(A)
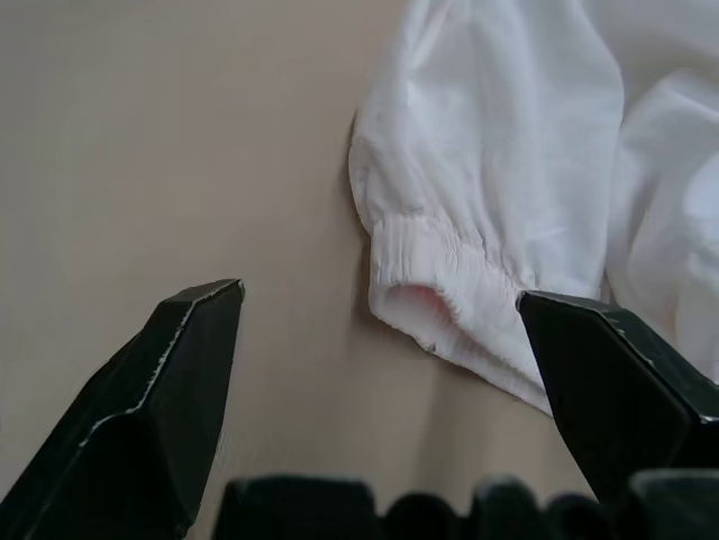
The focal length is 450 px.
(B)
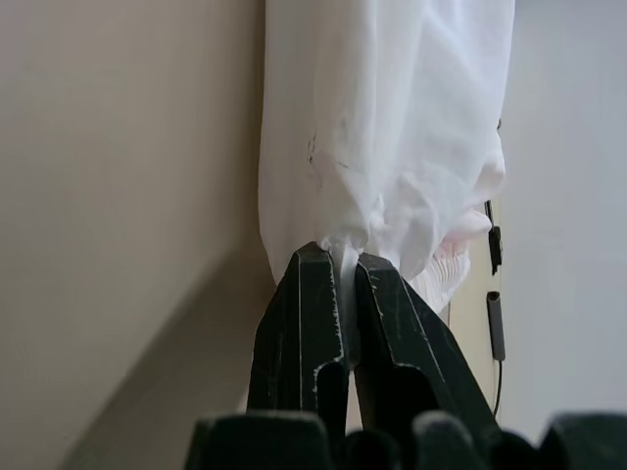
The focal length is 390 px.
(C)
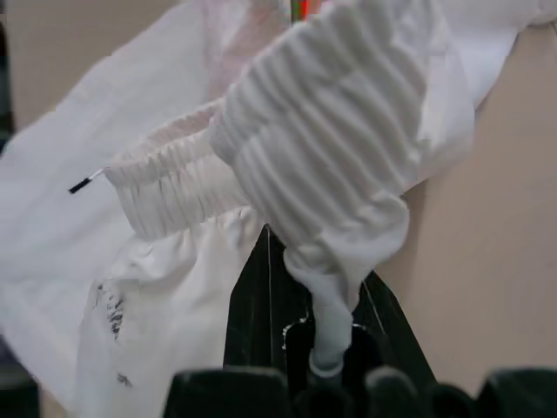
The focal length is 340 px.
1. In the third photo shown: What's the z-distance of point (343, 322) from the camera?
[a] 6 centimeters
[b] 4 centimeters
a
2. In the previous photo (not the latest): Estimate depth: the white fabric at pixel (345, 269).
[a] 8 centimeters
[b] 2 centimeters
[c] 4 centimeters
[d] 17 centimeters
a
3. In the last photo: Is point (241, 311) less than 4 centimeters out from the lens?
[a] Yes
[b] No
b
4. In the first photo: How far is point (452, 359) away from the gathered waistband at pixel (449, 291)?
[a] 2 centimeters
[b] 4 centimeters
a
